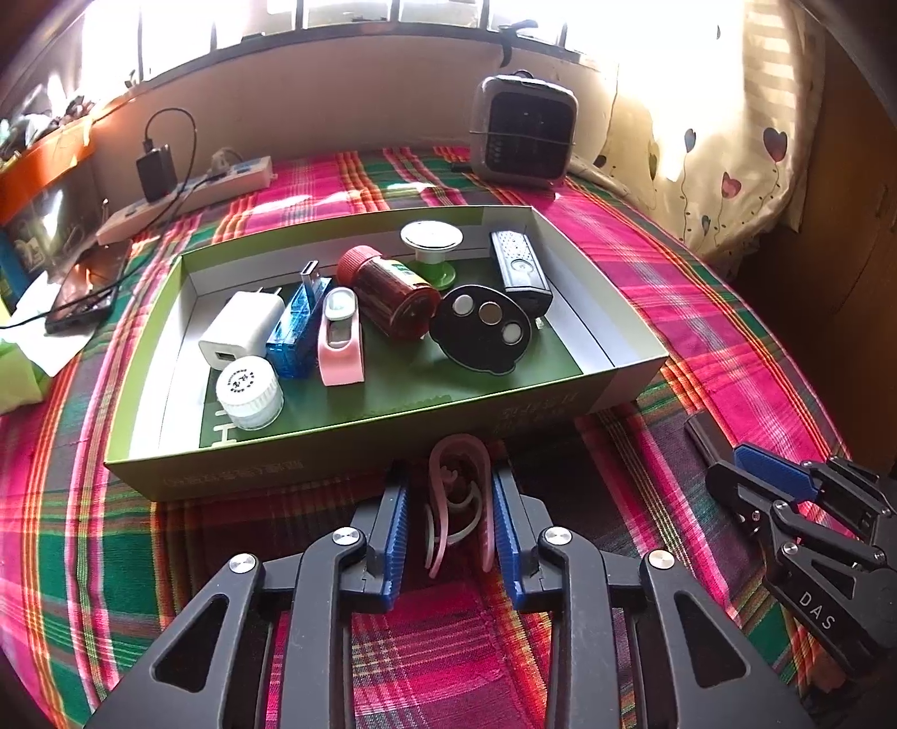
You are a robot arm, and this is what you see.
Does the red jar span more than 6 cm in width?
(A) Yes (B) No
B
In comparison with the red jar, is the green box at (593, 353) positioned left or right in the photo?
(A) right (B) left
A
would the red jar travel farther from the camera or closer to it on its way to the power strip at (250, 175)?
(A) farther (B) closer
A
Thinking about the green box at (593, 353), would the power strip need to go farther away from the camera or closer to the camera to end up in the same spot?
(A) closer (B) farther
A
